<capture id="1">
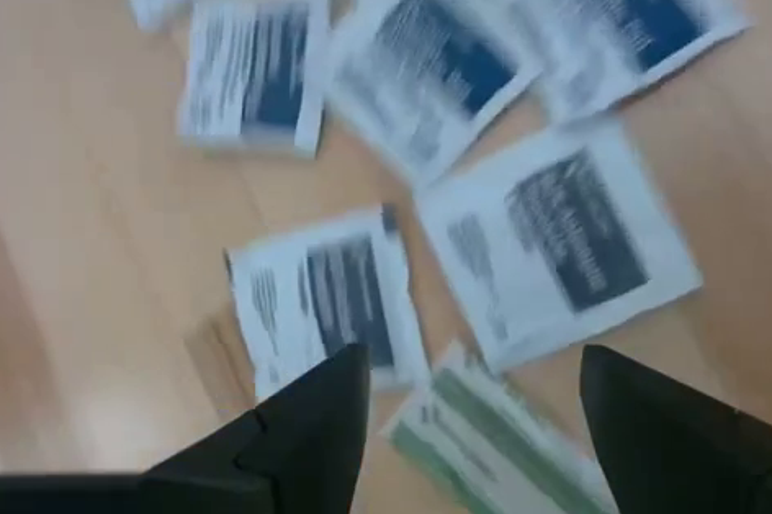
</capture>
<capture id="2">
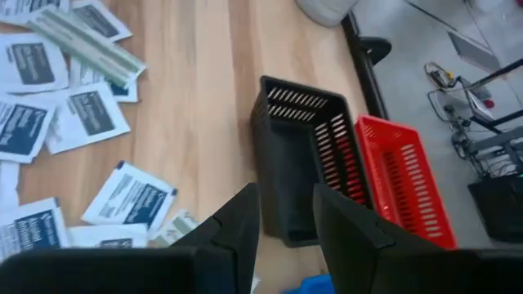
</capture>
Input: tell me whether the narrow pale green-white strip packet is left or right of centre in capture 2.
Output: left
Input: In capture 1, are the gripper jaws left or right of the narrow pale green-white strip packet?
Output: left
